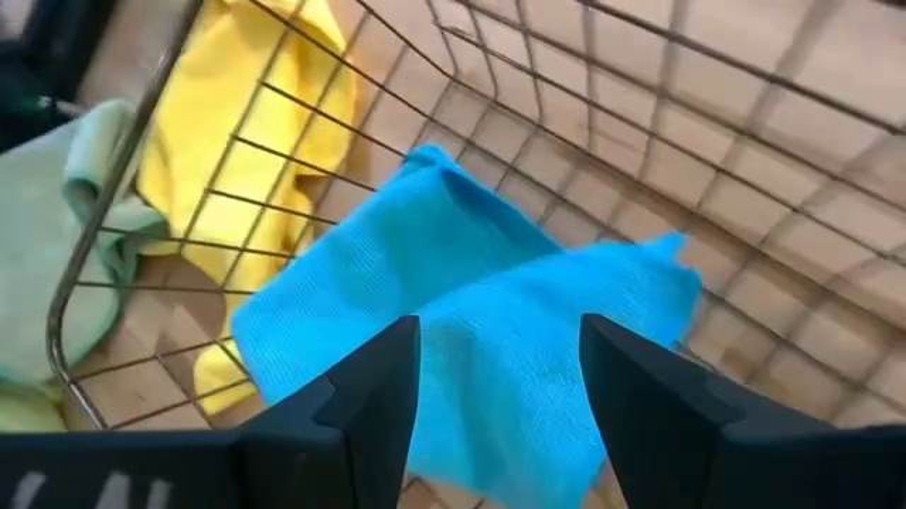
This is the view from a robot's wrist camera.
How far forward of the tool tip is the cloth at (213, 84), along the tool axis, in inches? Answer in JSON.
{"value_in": 8.7}
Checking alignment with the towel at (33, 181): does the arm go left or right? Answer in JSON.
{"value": "left"}
